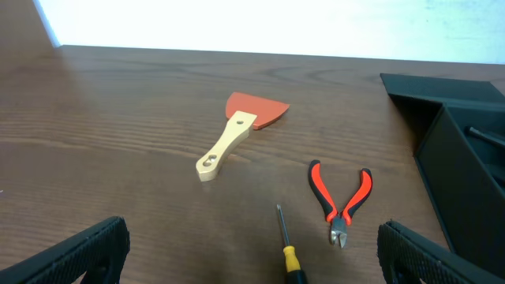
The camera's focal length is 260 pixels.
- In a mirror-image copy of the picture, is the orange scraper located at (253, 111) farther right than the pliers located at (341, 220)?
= yes
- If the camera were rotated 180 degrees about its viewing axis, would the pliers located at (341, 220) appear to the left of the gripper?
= yes
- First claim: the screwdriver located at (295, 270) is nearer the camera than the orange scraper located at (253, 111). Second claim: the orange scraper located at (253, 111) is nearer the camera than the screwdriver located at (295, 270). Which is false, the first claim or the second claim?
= the second claim
